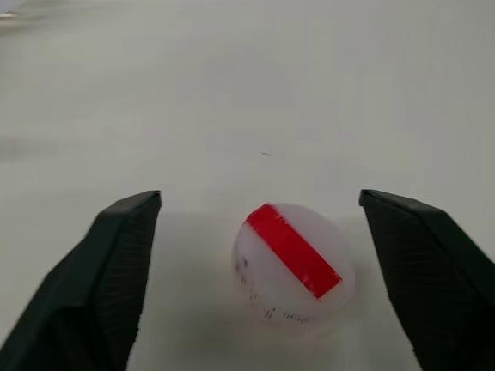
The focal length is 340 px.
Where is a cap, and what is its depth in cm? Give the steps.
Location: (294, 261)
Endpoints: (293, 204), (293, 322)
Size in the image = 322 - 204 = 118 px
Actual size ≈ 3.3 cm
Depth = focal length · actual size / size in the image = 340 · 3.3 / 118 = 9.5 cm
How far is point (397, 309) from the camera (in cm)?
8.0
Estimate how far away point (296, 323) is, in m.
0.094
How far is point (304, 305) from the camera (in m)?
0.086
